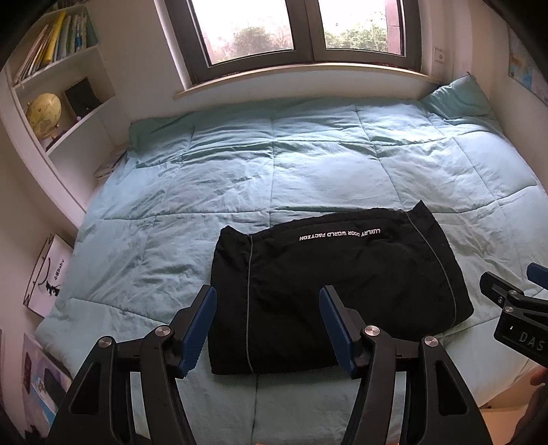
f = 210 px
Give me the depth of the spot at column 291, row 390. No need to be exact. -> The camera is 30 centimeters from the spot at column 291, row 390.
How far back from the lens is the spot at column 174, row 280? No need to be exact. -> The spot at column 174, row 280 sits about 50 centimeters away.
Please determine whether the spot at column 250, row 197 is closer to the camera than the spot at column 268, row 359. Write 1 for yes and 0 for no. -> 0
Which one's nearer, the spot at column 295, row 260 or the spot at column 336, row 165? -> Should be the spot at column 295, row 260.
